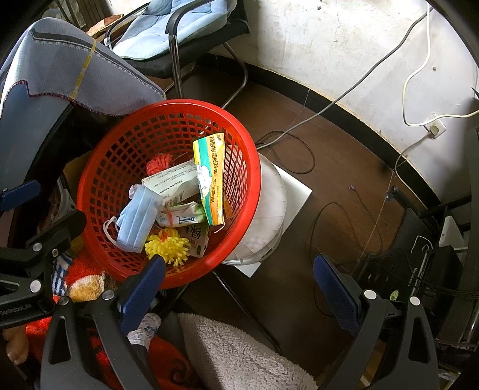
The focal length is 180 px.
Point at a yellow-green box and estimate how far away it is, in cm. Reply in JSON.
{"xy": [211, 180], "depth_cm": 20.5}
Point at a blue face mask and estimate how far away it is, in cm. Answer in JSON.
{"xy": [139, 219], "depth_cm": 16.9}
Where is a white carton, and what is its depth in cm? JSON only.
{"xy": [174, 180], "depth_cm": 21.5}
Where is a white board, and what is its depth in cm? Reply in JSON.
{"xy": [298, 192], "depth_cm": 59.6}
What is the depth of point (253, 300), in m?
0.657
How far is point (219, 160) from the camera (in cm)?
19.9
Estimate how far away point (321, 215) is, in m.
0.716
